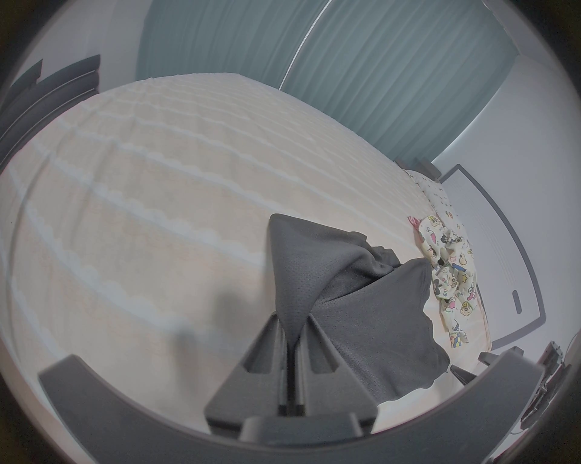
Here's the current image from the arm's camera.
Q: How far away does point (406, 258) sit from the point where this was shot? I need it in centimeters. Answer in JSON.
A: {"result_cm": 29}
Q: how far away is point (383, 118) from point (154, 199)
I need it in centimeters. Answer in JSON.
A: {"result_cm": 172}
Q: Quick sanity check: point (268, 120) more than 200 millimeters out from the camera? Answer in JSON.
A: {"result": true}
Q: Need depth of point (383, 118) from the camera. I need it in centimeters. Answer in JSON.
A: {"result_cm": 110}
